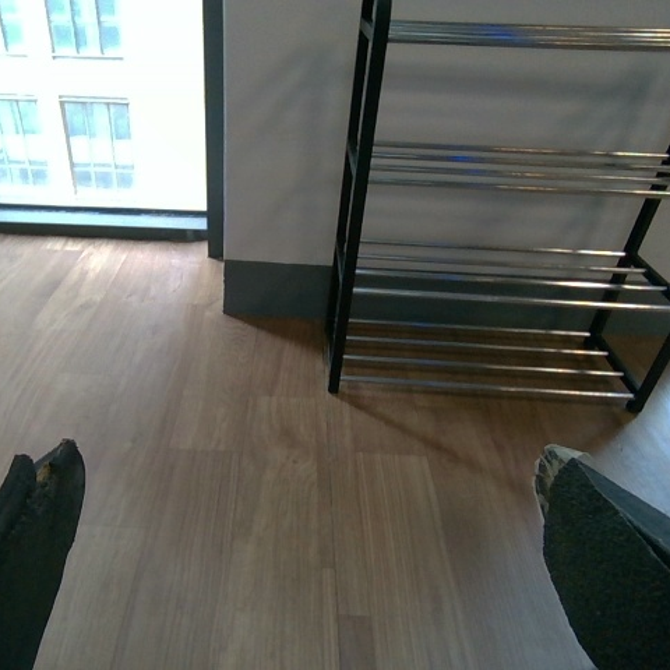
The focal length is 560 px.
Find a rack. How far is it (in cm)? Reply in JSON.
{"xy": [592, 282], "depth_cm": 99.1}
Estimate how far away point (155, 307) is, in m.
1.135
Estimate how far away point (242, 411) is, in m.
0.846
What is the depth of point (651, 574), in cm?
7.2
